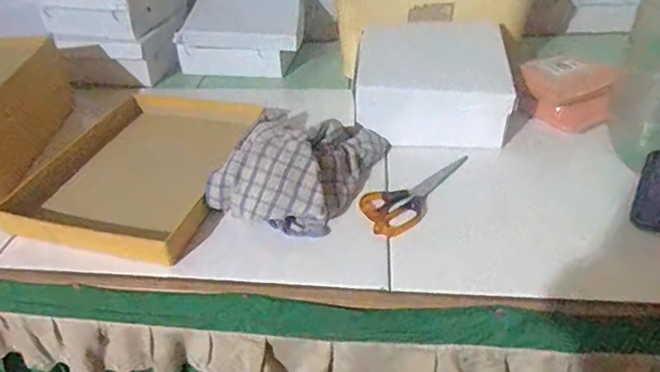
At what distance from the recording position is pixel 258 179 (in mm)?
512

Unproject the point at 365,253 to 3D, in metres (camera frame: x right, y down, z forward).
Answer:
(0.036, 0.069, 0.526)

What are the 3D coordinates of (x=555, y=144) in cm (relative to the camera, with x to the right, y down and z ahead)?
(27.5, -5.2, 63.7)

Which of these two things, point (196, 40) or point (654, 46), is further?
point (196, 40)

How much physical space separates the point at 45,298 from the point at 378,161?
0.393 metres

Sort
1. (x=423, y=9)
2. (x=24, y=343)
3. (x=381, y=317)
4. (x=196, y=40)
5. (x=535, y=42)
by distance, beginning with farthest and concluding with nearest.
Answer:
(x=535, y=42), (x=196, y=40), (x=423, y=9), (x=24, y=343), (x=381, y=317)

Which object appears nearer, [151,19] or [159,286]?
[159,286]

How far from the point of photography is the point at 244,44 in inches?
31.46

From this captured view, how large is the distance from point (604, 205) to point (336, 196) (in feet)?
0.964

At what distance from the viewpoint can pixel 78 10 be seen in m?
0.758

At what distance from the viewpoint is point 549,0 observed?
0.879 metres

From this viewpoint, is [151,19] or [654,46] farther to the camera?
[151,19]

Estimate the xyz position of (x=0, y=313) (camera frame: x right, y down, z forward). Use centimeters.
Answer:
(-34.7, 13.4, 51.5)

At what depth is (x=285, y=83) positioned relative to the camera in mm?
807

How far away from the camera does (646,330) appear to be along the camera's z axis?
0.454 meters

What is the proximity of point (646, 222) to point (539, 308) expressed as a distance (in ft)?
0.496

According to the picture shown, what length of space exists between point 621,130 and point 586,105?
0.212 ft

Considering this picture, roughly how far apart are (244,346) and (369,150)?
0.263 meters

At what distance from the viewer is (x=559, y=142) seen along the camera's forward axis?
638 millimetres

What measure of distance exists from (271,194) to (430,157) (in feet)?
0.739

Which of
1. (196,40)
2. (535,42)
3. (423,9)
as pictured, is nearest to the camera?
(423,9)

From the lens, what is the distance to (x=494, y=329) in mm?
465

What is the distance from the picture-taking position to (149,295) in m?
0.490
